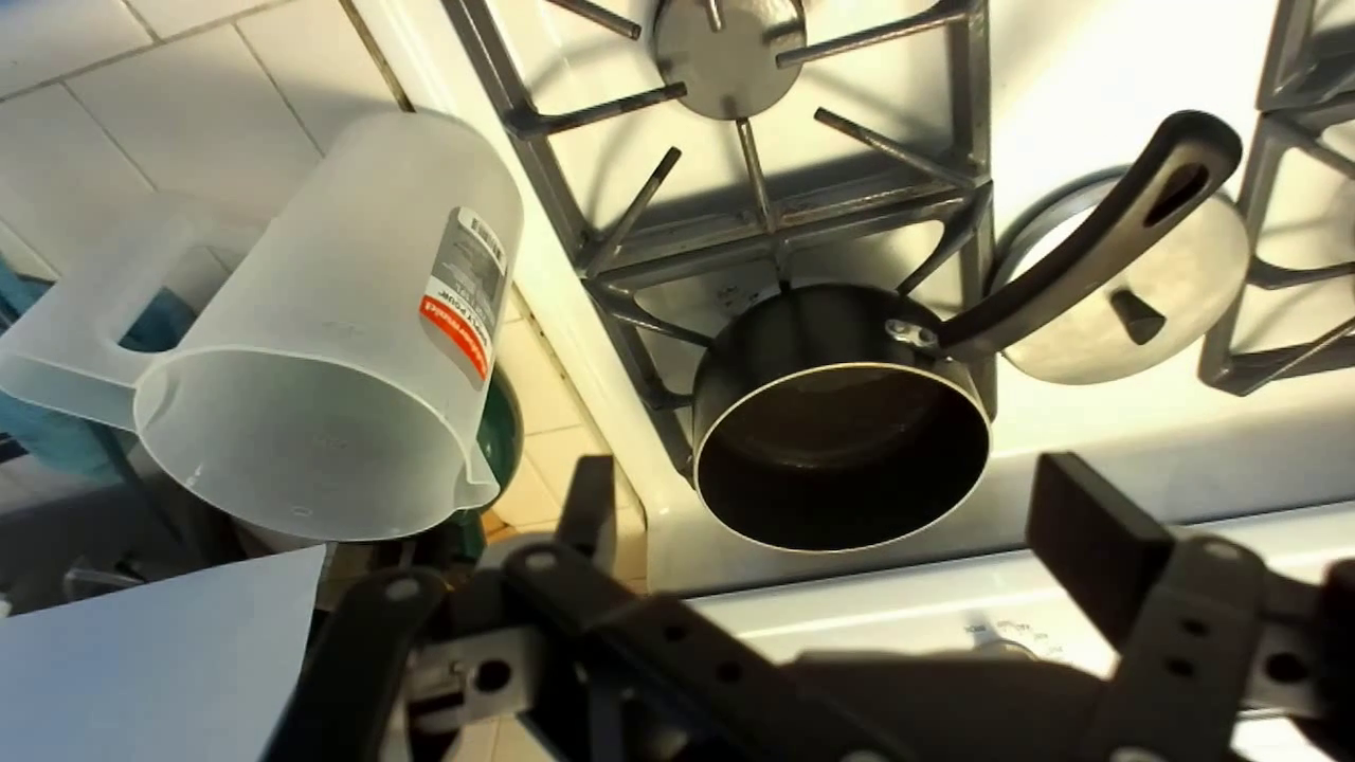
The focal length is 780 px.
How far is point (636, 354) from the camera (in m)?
0.57
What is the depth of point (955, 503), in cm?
50.7
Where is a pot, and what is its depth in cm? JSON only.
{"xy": [839, 416], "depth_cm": 56.3}
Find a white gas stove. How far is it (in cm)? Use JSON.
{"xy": [1211, 453], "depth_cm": 59.9}
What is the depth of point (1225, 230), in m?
0.46
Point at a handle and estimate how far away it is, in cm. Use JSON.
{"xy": [1188, 160], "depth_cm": 29.7}
